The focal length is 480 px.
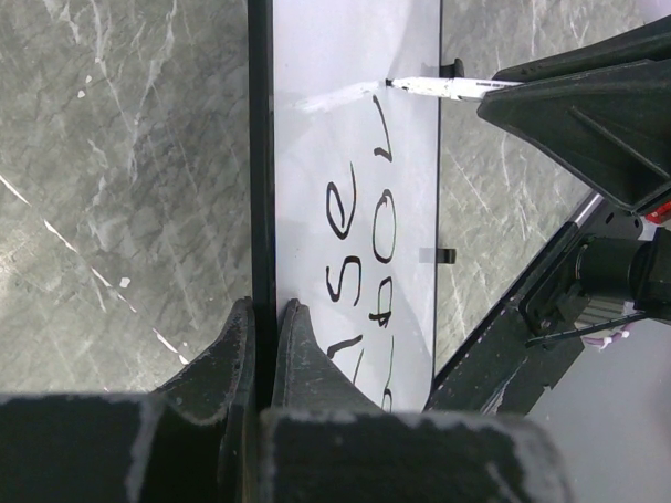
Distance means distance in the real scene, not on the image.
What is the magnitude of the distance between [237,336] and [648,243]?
0.492 meters

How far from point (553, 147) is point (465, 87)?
0.157ft

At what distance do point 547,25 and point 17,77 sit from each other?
0.467 meters

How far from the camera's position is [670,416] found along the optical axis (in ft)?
2.171

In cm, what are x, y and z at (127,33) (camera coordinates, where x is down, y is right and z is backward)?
(-13.9, -13.3, -29.4)

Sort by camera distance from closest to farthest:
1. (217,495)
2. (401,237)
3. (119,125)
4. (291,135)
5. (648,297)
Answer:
(217,495), (291,135), (401,237), (119,125), (648,297)

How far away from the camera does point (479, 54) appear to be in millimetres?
444

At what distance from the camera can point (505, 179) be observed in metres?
0.475

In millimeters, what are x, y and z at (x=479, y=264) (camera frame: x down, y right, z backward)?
(13, 136, -467)

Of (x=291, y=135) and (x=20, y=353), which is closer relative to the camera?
(x=291, y=135)

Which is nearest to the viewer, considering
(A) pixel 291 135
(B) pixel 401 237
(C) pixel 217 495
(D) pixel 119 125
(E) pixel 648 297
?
(C) pixel 217 495

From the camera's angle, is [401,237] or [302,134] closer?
[302,134]

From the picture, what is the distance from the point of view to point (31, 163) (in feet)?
0.897

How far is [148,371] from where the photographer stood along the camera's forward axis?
0.319 metres

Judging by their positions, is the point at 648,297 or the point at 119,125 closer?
the point at 119,125

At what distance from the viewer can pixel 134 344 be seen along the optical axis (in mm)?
313

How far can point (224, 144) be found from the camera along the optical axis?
0.333 metres

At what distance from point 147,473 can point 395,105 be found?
0.233m

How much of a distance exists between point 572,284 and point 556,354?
7.7 cm

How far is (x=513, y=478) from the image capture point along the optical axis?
0.110 ft

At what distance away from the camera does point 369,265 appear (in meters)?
0.220

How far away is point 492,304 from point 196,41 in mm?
355

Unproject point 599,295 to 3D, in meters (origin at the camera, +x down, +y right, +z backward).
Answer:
(0.046, 0.271, -0.512)
